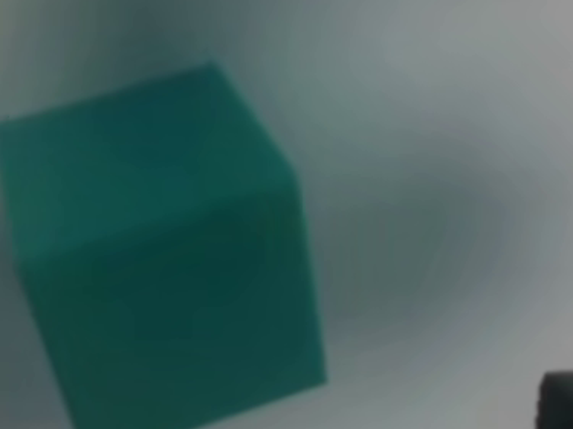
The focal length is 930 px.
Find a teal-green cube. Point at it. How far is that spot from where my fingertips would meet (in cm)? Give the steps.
Where the fingertips would meet: at (227, 423), depth ≈ 12.0 cm
Teal-green cube: at (152, 197), depth ≈ 14.1 cm
Forward = object depth - fingertip depth = 14.1 - 12.0 = 2.1 cm
Right of the fingertips ≈ -1.1 cm
Down from the fingertips ≈ -2.9 cm
Total distance = √(forward² + right² + down²) = √(2.1² + (-1.1)² + (-2.9)²) = 3.7 cm
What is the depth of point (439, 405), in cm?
22.5
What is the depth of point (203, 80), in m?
0.166
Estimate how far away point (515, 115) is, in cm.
19.0
